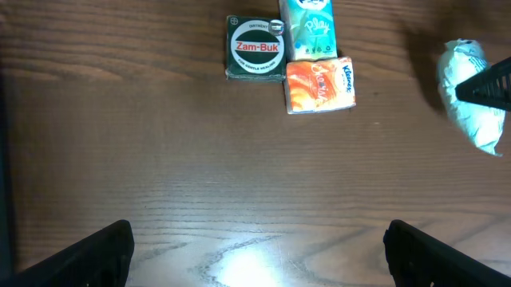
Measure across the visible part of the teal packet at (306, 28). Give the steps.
Real span: about 5.1 cm
Opposite edges: (285, 31), (334, 26)
Apparent span = sqrt((334 - 285)^2 + (31 - 26)^2) = 49 px
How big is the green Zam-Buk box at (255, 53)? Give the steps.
Real span: about 6.5 cm
Opposite edges: (255, 80), (256, 17)
Apparent span = sqrt((256 - 255)^2 + (80 - 17)^2) = 63 px
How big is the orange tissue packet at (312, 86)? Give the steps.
Real span: about 7.3 cm
Opposite edges: (285, 89), (353, 82)
Apparent span = sqrt((353 - 285)^2 + (89 - 82)^2) = 68 px
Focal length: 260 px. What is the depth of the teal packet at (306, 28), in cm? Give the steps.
Depth = focal length * real span / apparent span = 260 * 5.1 / 49 = 27.1 cm
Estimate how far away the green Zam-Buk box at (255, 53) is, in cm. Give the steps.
Depth = focal length * real span / apparent span = 260 * 6.5 / 63 = 26.8 cm
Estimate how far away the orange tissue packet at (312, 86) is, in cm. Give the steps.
Depth = focal length * real span / apparent span = 260 * 7.3 / 68 = 27.9 cm
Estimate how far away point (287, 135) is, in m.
0.30
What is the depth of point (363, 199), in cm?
31.5
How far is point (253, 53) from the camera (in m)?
0.27
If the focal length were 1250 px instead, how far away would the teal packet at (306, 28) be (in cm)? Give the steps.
Depth = focal length * real span / apparent span = 1250 * 5.1 / 49 = 130.1 cm
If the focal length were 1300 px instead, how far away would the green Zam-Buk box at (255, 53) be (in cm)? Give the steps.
Depth = focal length * real span / apparent span = 1300 * 6.5 / 63 = 134.1 cm
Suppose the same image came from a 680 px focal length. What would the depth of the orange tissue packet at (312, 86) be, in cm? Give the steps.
Depth = focal length * real span / apparent span = 680 * 7.3 / 68 = 73.0 cm
